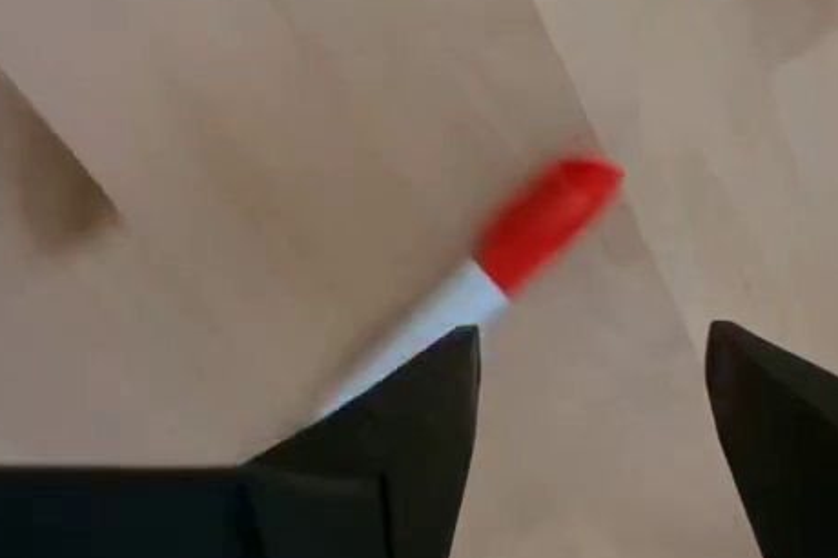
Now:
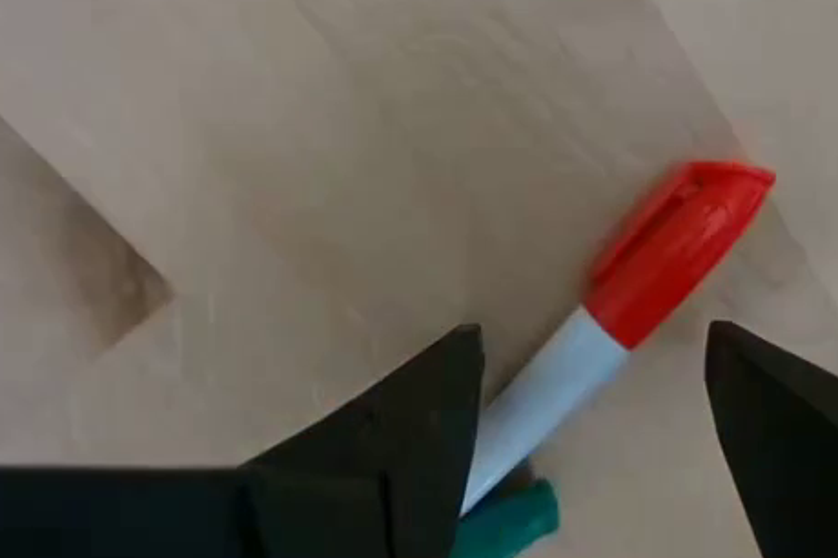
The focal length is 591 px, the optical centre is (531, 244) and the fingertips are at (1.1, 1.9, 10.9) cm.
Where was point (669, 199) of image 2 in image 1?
[545, 184]
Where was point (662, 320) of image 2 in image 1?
[532, 271]
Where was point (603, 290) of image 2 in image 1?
[487, 245]
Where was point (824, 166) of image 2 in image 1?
[657, 169]
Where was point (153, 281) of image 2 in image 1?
[105, 208]
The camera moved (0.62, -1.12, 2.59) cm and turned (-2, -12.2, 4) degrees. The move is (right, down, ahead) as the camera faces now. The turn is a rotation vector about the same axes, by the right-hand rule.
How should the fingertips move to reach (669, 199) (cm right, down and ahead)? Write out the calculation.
In image 1: (545, 184)
Lens distortion: small
Without the rotation = (545, 184) rotated by (2, 12.2, -4) degrees = (669, 156)
Shift in y = 156 − 199 = -43 px
Pixels from centre = 156 − 244 = -88 px
Depth = (focal length × move down − pixels from centre × move ahead) / shift = (591 × (-1.12) − (-88) × 2.59) / (-43) = (-661.92 − (-227.92)) / (-43) = -434 / (-43) = 10.1 cm
Right of the camera = (x − centre x) × depth / focal length = (669 − 531) × 10.1 / 591 = 2.4 cm
Down from the camera = (y − centre y) × depth / focal length = (199 − 244) × 10.1 / 591 = -0.8 cm
Offset = (right, down, depth) − fingertips = (2.4, -0.8, 10.1) − (1.1, 1.9, 10.9) = (1.3, -2.7, -0.8) cm
Between the fingers? no
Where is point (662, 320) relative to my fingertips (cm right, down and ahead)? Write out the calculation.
In image 1: (532, 271)
Lens distortion: small
Without the rotation = (532, 271) rotated by (2, 12.2, -4) degrees = (661, 246)
Shift in y = 246 − 320 = -74 px
Pixels from centre = 246 − 244 = 2 px
Depth = (focal length × move down − pixels from centre × move ahead) / shift = (591 × (-1.12) − 2 × 2.59) / (-74) = (-661.92 − 5.18) / (-74) = -667.1 / (-74) = 9.0 cm
Right of the camera = (x − centre x) × depth / focal length = (662 − 531) × 9.0 / 591 = 2.0 cm
Down from the camera = (y − centre y) × depth / focal length = (320 − 244) × 9.0 / 591 = 1.2 cm
Offset = (right, down, depth) − fingertips = (2.0, 1.2, 9.0) − (1.1, 1.9, 10.9) = (0.9, -0.7, -1.9) cm
Between the fingers? maybe
